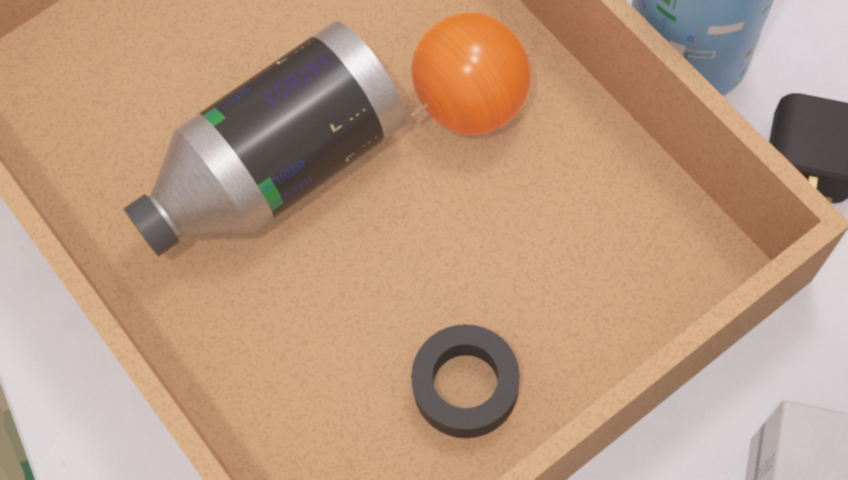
Question: What's the depth of the plug located at (814, 141) in this frame? (in inches)
Answer: around 25in

Question: please estimate depth for pixel (282, 155)
(in inches)
Answer: around 24in

Question: Relative to the camera, is pixel (778, 257) nearer than pixel (256, 0)?
Answer: yes

Question: What's the range from the camera to the bottle located at (270, 141)? (in inches)
Answer: around 24in

Question: closer one? pixel (808, 203) / pixel (819, 51)
Answer: pixel (808, 203)

